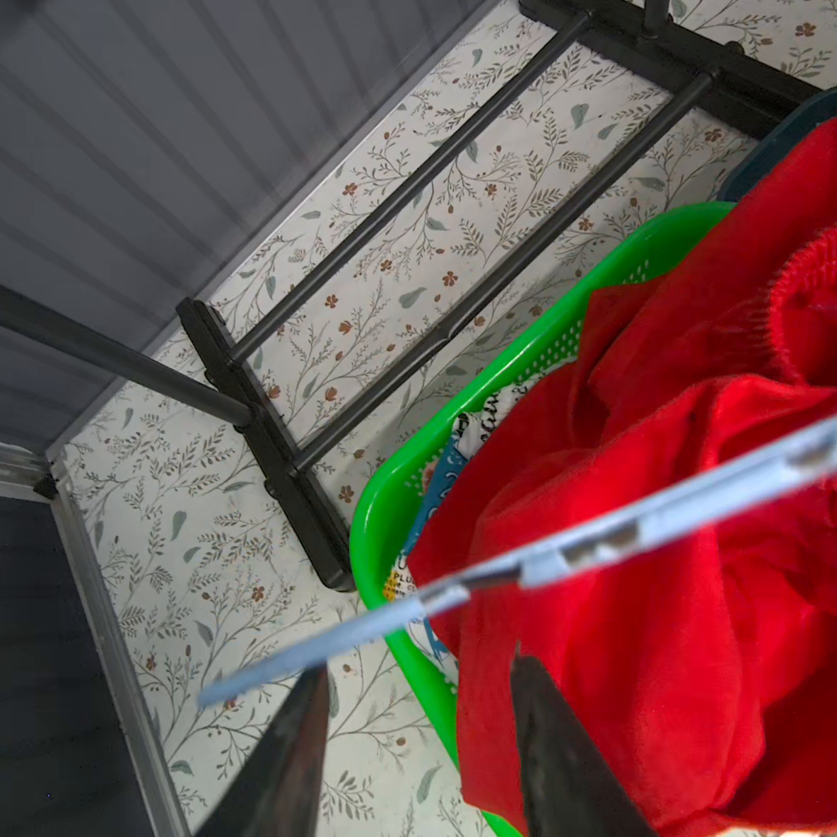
Suppose a robot must pull the red fabric at <765, 664>, not push it, so it ends up further off-centre in the image. Which side of the red fabric at <765, 664> should the gripper hold, left or right?
Answer: right
Which vertical edge of the picture, right or left, is nearest to the green basket at <666, 237>?
Answer: right
